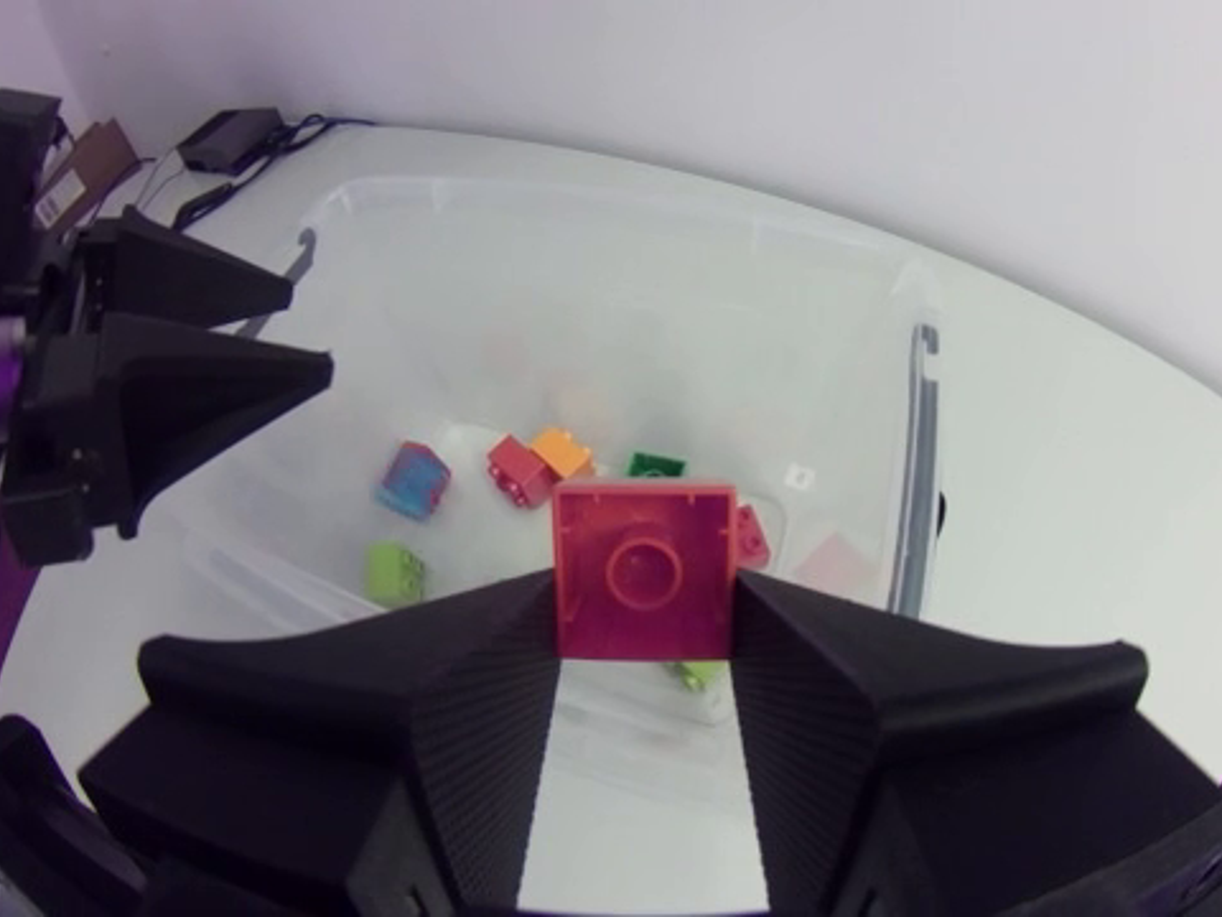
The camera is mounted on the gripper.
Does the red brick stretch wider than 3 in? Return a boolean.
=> false
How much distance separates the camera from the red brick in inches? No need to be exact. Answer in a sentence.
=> The depth is 4 in.
